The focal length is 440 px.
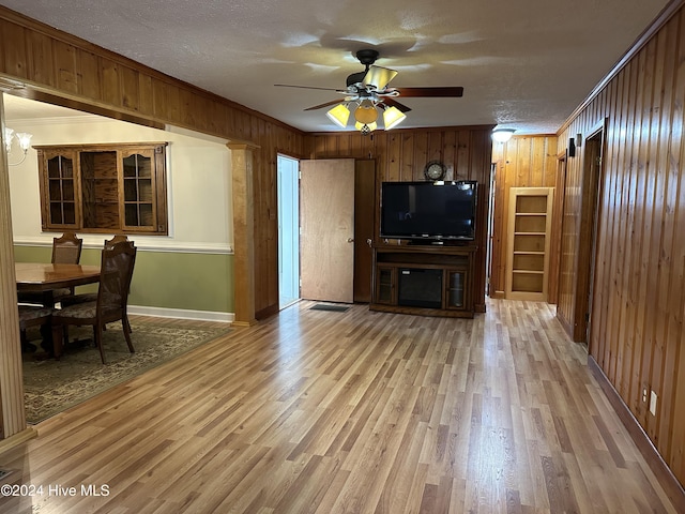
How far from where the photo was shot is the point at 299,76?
3.58 m

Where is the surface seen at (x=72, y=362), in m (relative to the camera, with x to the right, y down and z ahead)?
(-2.33, 0.91, 3.83)

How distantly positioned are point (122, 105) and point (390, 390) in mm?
2841

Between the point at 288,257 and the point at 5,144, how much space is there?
441 centimetres

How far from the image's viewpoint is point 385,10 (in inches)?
93.1

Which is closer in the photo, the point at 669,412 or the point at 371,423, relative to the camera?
the point at 669,412

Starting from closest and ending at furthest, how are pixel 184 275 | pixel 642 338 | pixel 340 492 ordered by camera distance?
pixel 340 492
pixel 642 338
pixel 184 275

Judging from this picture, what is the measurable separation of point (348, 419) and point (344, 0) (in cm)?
242

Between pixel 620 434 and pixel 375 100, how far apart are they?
2.70 meters

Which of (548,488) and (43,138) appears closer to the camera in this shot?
(548,488)

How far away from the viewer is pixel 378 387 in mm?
3377

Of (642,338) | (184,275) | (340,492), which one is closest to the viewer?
(340,492)

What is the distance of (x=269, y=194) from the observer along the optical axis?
18.0 ft

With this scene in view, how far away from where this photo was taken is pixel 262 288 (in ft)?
17.8

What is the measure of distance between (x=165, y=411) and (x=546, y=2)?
3280 millimetres

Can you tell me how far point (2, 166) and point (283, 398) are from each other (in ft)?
7.19

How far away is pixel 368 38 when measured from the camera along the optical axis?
2756 millimetres

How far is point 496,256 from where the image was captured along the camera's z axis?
6.78m

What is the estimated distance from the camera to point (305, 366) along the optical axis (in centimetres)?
380

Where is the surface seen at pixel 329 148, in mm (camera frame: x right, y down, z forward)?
(-195, -1581, 6465)

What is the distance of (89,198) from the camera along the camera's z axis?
572cm

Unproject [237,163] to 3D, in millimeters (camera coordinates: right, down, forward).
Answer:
(-1157, -1028, 4875)

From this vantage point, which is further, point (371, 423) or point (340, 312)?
point (340, 312)
